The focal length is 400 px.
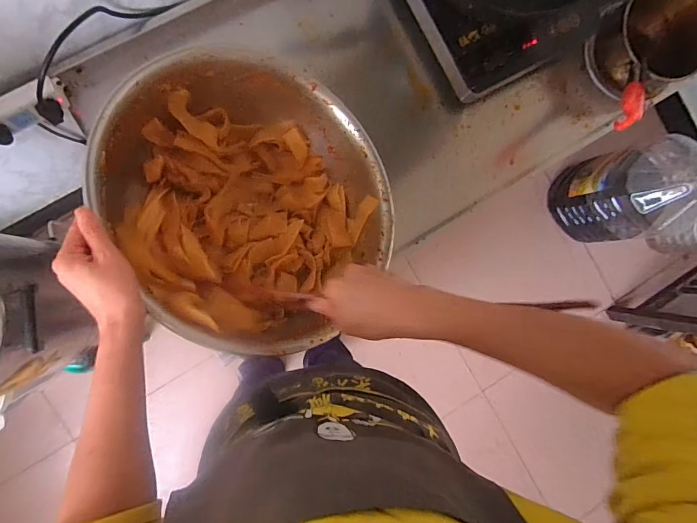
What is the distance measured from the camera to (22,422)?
1282mm

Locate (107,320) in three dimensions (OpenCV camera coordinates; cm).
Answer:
(-22.3, 5.4, 35.7)

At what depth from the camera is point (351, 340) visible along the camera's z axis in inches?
55.94

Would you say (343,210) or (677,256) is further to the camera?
(677,256)

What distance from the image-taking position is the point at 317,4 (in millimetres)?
718

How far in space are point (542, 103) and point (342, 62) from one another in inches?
16.46

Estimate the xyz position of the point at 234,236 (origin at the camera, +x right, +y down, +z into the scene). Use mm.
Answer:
(-175, -38, 599)

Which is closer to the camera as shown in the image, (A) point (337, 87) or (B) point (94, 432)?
(B) point (94, 432)

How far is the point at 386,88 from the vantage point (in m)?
0.762

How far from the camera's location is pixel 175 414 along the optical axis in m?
1.280

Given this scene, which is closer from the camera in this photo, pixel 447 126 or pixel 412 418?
pixel 412 418

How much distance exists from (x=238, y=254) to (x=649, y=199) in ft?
4.571

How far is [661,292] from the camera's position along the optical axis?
1.879m

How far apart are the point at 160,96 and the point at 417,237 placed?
0.489 m

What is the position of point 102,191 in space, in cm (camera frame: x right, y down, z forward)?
(-26.6, -7.6, 41.6)

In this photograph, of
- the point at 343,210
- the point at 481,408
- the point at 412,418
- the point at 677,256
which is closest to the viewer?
the point at 412,418

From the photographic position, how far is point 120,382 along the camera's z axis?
35.5 centimetres

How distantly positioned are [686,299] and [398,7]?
5.833 feet

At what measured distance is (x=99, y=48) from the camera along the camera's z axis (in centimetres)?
63.0

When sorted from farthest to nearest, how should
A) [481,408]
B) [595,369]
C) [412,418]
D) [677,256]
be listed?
[677,256] → [481,408] → [412,418] → [595,369]

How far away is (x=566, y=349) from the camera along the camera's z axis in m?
0.309

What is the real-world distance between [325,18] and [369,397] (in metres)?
0.654

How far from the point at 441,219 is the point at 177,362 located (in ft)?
3.300
